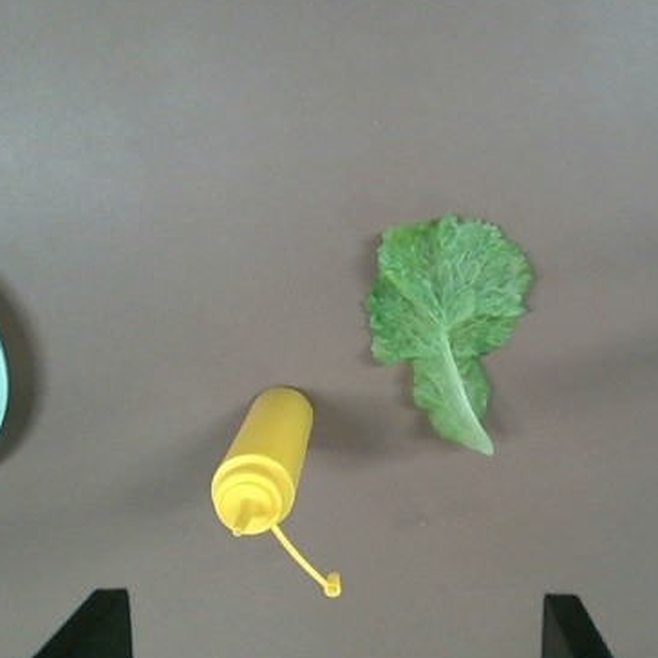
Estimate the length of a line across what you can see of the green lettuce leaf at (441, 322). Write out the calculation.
True size ≈ 14.1 cm
Endpoints: (422, 408), (465, 219)
Apparent size = √((465 − 422)² + (408 − 219)²) = 194 px
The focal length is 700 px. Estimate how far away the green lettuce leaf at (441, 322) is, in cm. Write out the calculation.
Distance from the camera = focal length × true size ÷ apparent size = 700 × 14.1 ÷ 194 = 50.9 cm
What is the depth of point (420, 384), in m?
0.52
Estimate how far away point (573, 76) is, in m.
0.47
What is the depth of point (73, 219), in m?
0.49
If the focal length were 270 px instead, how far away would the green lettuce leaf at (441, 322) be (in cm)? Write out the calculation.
Distance from the camera = focal length × true size ÷ apparent size = 270 × 14.1 ÷ 194 = 19.6 cm
